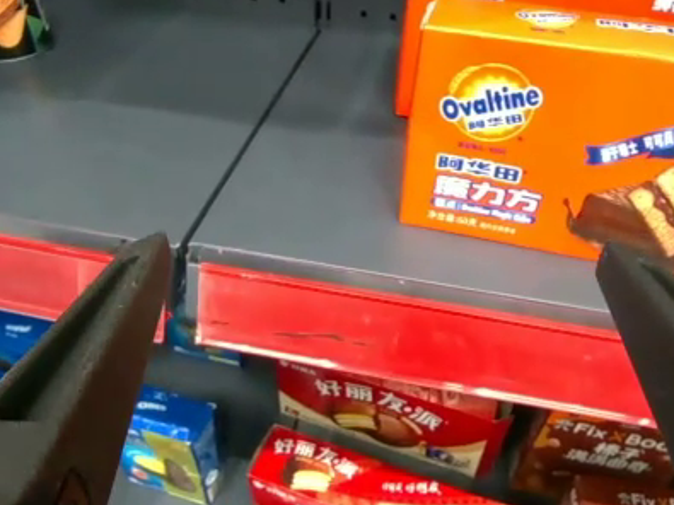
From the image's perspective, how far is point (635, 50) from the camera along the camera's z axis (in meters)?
0.207

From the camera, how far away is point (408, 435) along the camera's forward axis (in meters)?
0.623

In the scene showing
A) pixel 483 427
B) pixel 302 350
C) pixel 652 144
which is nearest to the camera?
pixel 652 144

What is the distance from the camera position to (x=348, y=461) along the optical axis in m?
0.520

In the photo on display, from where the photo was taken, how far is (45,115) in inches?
14.59

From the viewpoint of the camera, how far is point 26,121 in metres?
0.363

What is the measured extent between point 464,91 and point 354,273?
96mm

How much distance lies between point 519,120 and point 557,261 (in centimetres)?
7.7

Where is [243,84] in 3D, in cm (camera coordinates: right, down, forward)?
(-6.7, -12.1, 40.6)

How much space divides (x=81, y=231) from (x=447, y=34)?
7.95 inches

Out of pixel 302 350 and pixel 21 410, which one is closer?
pixel 21 410

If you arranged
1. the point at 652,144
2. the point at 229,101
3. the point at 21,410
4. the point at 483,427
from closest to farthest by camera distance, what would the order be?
the point at 21,410 < the point at 652,144 < the point at 229,101 < the point at 483,427

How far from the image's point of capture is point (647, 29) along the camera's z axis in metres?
0.219

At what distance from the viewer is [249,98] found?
392 millimetres

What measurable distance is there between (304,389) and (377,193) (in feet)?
1.293

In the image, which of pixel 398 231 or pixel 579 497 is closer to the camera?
pixel 398 231

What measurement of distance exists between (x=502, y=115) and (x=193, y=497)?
21.50 inches

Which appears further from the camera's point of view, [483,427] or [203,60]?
[483,427]

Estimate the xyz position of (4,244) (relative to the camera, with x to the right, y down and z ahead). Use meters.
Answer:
(-0.171, -0.004, 0.290)

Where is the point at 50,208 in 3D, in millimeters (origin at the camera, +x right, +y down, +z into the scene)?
(-152, -23, 299)

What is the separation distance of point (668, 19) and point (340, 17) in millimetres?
265

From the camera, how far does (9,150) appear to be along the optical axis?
0.338 meters

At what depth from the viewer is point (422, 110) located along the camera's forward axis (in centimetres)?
24.6
